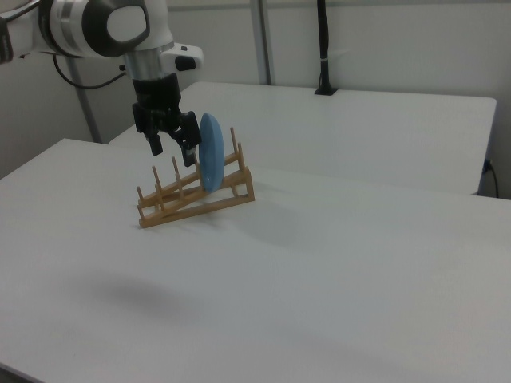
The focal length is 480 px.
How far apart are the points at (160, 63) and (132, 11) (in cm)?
10.3
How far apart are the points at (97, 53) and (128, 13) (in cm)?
7.2
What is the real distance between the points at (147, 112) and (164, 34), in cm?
15.7
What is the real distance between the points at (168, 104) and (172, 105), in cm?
0.6
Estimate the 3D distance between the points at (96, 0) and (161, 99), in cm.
19.4
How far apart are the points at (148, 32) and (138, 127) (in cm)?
21.7
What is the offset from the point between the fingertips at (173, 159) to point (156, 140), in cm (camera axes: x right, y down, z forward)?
-3.4, -3.6, 1.3
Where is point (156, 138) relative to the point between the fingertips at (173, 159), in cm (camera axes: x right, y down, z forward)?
-3.5, -4.0, 1.0
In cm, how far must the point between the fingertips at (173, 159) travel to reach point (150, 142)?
5.5
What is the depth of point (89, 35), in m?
0.668
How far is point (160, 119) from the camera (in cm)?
84.4
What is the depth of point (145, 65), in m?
0.776
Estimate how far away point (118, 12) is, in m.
0.676
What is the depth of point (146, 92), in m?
0.807
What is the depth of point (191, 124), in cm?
83.5
